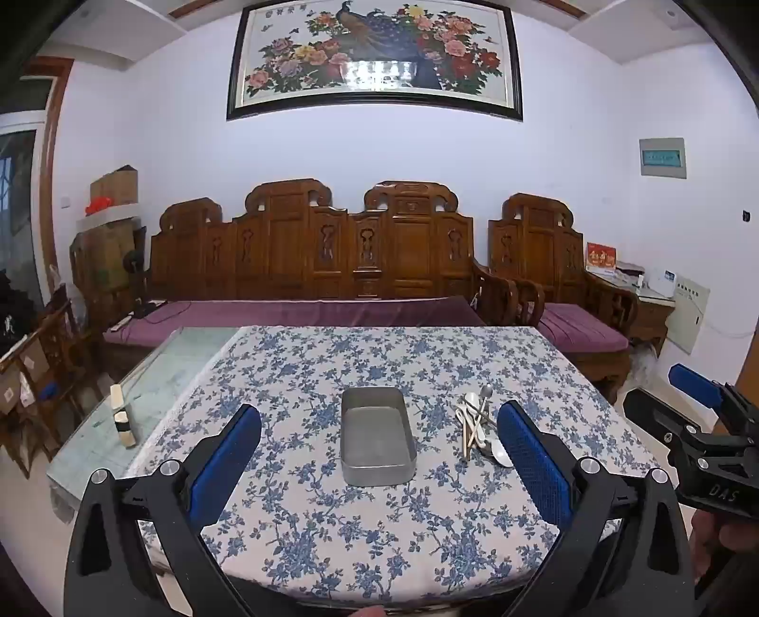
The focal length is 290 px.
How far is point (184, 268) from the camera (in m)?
1.560
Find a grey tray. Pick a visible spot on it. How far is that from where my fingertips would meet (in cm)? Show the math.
Where the fingertips would meet: pixel (378, 399), depth ~ 13.1 cm
Grey tray: pixel (378, 451), depth ~ 49.3 cm
Ahead = object depth - fingertip depth = 49.3 - 13.1 = 36.2 cm
Right of the fingertips ~ -0.1 cm
Down from the fingertips ~ 19.6 cm
Total distance = sqrt(ahead**2 + right**2 + down**2) = sqrt(36.2**2 + (-0.1)**2 + 19.6**2) = 41.2 cm
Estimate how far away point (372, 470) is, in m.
0.402
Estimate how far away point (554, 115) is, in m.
1.269
